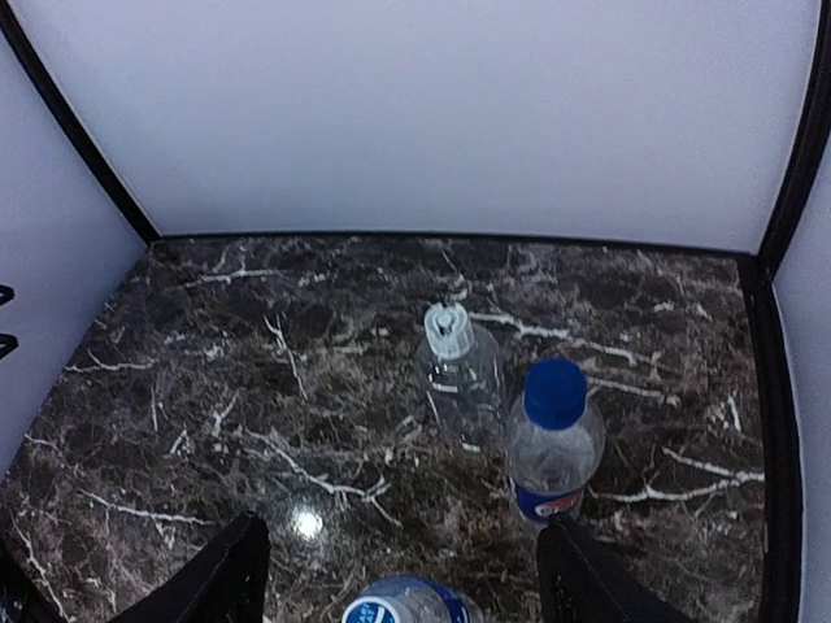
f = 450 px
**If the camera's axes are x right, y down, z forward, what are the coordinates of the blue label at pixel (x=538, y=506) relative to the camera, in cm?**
(9.2, 13.2, 27.4)

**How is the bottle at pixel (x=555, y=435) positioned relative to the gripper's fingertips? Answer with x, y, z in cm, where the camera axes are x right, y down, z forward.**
(7.7, 1.0, 11.8)

